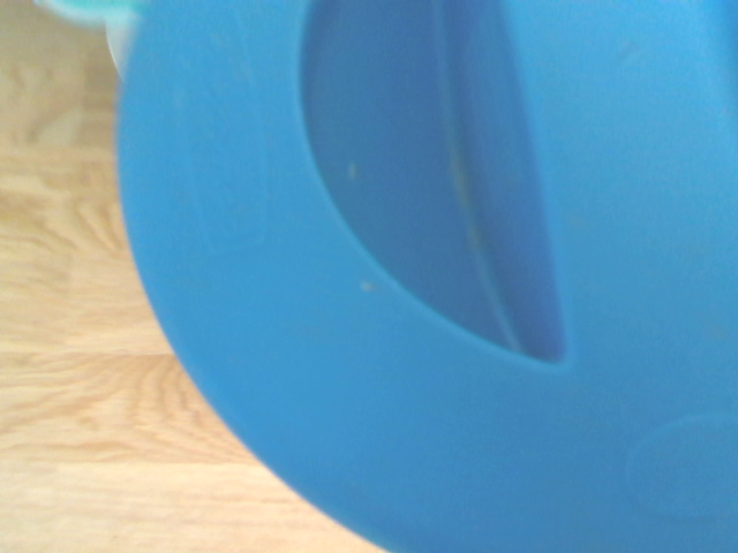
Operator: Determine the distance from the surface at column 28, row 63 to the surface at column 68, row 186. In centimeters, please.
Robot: 6.7
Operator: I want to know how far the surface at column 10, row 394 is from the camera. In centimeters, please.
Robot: 33.8
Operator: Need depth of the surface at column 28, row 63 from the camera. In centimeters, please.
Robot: 35.8
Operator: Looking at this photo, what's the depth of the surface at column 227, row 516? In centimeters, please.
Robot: 33.4
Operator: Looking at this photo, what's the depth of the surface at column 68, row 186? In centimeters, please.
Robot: 35.1
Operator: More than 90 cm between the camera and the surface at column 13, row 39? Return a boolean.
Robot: false
